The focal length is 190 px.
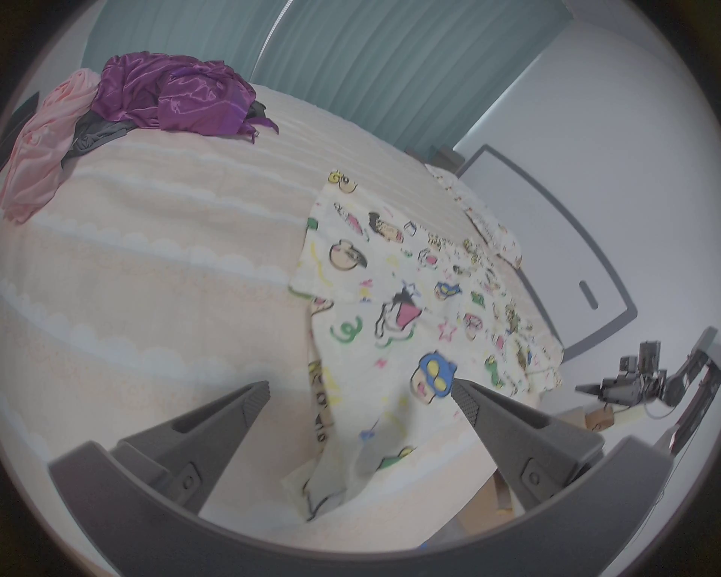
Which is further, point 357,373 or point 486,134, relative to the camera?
point 486,134

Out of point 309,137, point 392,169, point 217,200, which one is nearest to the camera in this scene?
point 217,200

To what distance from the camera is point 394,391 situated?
120 millimetres

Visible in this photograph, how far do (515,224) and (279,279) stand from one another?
54.22 inches

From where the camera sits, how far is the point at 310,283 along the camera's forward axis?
15.2 cm

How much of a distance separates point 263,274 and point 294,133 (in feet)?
1.365

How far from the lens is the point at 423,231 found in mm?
347

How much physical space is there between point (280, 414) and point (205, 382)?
45 millimetres

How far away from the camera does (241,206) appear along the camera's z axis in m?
0.164

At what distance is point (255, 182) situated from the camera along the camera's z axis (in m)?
0.195

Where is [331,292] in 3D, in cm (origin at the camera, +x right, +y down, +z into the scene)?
(-2.1, 0.3, 15.1)

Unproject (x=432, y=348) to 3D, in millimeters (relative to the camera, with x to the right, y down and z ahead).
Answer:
(63, 51, 156)

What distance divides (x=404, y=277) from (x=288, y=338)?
15.6 cm

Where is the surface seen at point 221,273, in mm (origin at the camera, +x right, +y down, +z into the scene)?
(-98, -11, 121)

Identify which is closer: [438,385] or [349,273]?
[438,385]

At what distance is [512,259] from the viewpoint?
847mm

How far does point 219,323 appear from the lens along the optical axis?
103 mm

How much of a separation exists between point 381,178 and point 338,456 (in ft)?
1.674

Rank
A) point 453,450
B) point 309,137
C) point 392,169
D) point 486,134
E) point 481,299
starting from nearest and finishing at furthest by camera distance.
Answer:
1. point 453,450
2. point 481,299
3. point 309,137
4. point 392,169
5. point 486,134

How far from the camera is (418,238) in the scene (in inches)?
12.63

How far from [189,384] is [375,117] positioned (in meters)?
1.691

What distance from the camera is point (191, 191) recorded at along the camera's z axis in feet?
0.457

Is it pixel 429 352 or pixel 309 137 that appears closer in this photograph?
pixel 429 352
